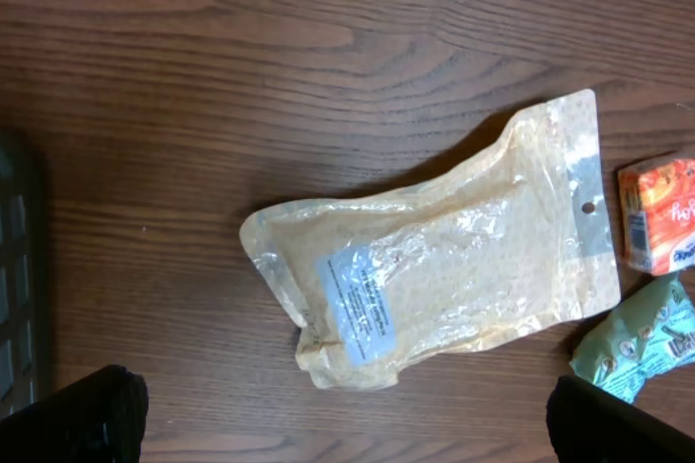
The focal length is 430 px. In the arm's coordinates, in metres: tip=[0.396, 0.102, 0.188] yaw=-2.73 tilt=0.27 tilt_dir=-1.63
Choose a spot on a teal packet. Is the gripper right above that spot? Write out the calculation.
Teal packet: at (649, 338)
Where the gripper would land: (306, 238)
Gap right in the image ≈ 0.236 m
Gap up in the image ≈ -0.075 m
Image right, in the arm's axes = (cos(yaw), sin(yaw)) = (cos(-2.73), sin(-2.73)) = (-0.916, -0.400)
Image up, in the arm's axes = (-sin(yaw), cos(yaw)) = (0.400, -0.916)
Move = gap right × image right + gap up × image up = 0.236 × (-0.916, -0.400) + (-0.075) × (0.400, -0.916) = (-0.246, -0.026) m
New position = tip + move = (0.396, 0.102) + (-0.246, -0.026) = (0.150, 0.076) m
Length of the move = √((-0.246)² + (-0.026)²) = 0.247 m
Lined up (within 0.02 m)? 0.247 ≥ 0.02, so no
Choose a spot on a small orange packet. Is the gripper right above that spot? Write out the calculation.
Small orange packet: at (669, 183)
Where the gripper would land: (306, 238)
Gap right in the image ≈ 0.235 m
Gap up in the image ≈ 0.032 m
Image right, in the arm's axes = (cos(yaw), sin(yaw)) = (cos(-2.73), sin(-2.73)) = (-0.916, -0.400)
Image up, in the arm's axes = (-sin(yaw), cos(yaw)) = (0.400, -0.916)
Move = gap right × image right + gap up × image up = 0.235 × (-0.916, -0.400) + 0.032 × (0.400, -0.916) = (-0.202, -0.123) m
New position = tip + move = (0.396, 0.102) + (-0.202, -0.123) = (0.194, -0.021) m
Length of the move = √((-0.202)² + (-0.123)²) = 0.237 m
Lined up (within 0.02 m)? 0.237 ≥ 0.02, so no
